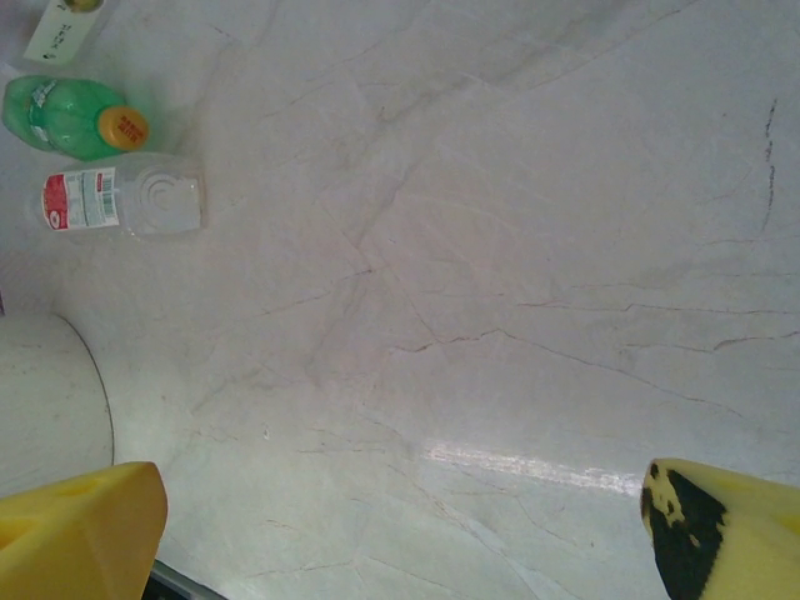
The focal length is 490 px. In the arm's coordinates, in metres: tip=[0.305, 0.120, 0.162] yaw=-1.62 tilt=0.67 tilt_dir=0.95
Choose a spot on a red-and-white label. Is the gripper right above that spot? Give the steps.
Red-and-white label: pixel (79, 200)
Where the gripper would land: (589, 346)
Error right in the picture ≈ -0.335 m
Error up in the picture ≈ 0.081 m
Picture right, in the arm's axes = (cos(yaw), sin(yaw)) = (cos(-1.62), sin(-1.62)) = (-0.049, -0.999)
Picture up, in the arm's axes = (-sin(yaw), cos(yaw)) = (0.999, -0.049)
Move = error right × picture right + error up × picture up = -0.335 × (-0.049, -0.999) + 0.081 × (0.999, -0.049) = (0.097, 0.331) m
Target = tip + move = (0.305, 0.120) + (0.097, 0.331) = (0.402, 0.451) m
Distance to move = √(0.097² + 0.331²) = 0.345 m
Lined up (within 0.02 m)? 0.345 ≥ 0.02, so no
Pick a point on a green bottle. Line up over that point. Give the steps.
Green bottle: pixel (79, 119)
Where the gripper would land: (589, 346)
Error right in the picture ≈ -0.349 m
Error up in the picture ≈ 0.141 m
Picture right, in the arm's axes = (cos(yaw), sin(yaw)) = (cos(-1.62), sin(-1.62)) = (-0.049, -0.999)
Picture up, in the arm's axes = (-sin(yaw), cos(yaw)) = (0.999, -0.049)
Move = error right × picture right + error up × picture up = -0.349 × (-0.049, -0.999) + 0.141 × (0.999, -0.049) = (0.158, 0.342) m
Target = tip + move = (0.305, 0.120) + (0.158, 0.342) = (0.463, 0.462) m
Distance to move = √(0.158² + 0.342²) = 0.377 m
Lined up before moving (within 0.02 m)? 0.377 ≥ 0.02, so no
